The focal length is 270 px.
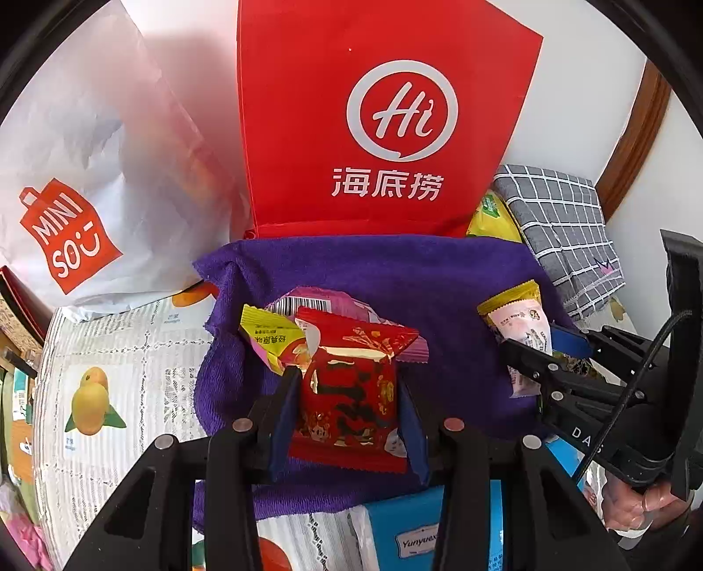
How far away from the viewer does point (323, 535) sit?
0.420ft

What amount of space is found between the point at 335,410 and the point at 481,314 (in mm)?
200

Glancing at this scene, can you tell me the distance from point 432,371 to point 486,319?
8.3 centimetres

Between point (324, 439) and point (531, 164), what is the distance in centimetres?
47.1

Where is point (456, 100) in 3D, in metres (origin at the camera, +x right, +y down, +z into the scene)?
(0.081, -0.149, 0.143)

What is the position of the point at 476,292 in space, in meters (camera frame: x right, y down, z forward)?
(0.137, -0.013, 0.260)

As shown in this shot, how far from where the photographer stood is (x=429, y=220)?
0.801ft

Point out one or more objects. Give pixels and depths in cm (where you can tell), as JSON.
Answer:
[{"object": "white plastic bag", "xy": [88, 167]}, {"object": "pink packet", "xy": [317, 303]}, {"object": "purple towel", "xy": [396, 272], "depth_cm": 25.9}, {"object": "red paper bag", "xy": [378, 123], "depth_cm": 15.7}, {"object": "fruit-print cloth", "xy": [110, 374]}, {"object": "red snack packet", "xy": [349, 395], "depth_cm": 9.9}]

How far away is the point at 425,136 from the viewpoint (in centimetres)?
16.9

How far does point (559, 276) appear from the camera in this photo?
247 mm

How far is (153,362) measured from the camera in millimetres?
181

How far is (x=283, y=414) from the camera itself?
0.271 feet

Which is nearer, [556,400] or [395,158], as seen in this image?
[556,400]

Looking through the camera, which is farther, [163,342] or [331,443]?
[163,342]

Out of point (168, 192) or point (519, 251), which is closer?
point (168, 192)

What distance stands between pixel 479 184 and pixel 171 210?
0.262 m

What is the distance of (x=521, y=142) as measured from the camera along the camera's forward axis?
28.4 centimetres

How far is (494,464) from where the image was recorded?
0.062 m
